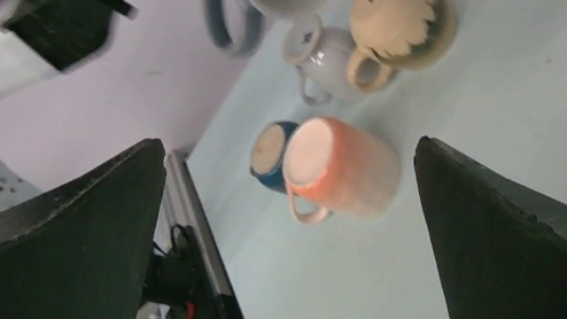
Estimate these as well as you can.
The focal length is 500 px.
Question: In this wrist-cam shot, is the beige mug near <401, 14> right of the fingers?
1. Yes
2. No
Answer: 1

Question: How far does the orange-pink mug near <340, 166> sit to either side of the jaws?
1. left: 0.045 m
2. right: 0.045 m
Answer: 2

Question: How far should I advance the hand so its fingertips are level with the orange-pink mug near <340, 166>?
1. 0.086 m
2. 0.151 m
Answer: 2

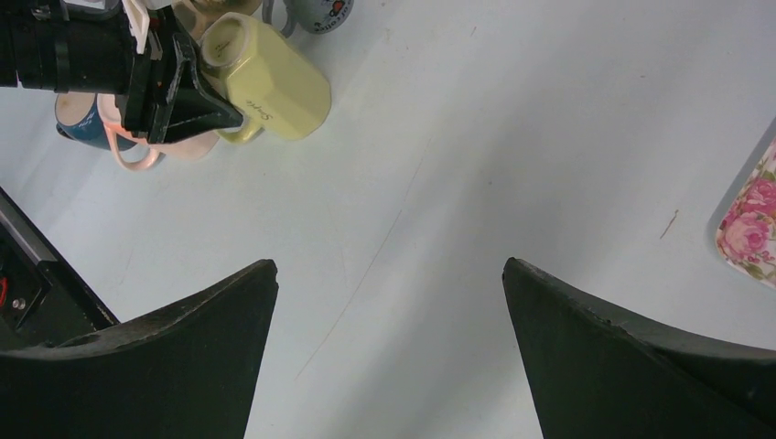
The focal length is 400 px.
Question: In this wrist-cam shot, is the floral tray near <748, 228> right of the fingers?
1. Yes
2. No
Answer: 1

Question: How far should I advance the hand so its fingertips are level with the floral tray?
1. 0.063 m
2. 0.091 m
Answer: 2

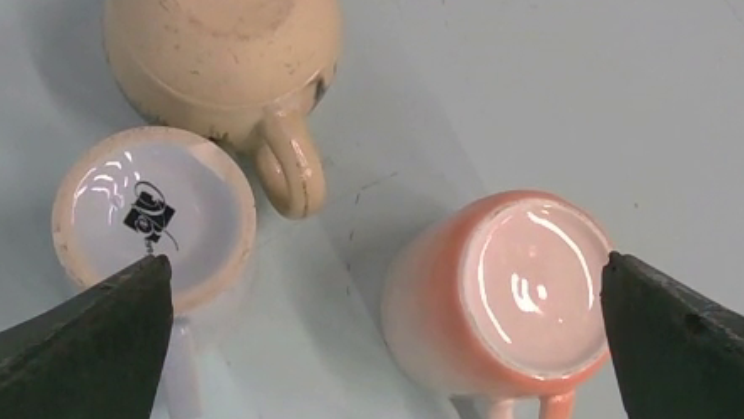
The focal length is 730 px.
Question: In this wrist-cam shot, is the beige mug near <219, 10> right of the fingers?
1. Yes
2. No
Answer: 2

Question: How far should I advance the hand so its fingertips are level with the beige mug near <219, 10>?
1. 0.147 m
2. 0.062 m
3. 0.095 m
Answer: 1

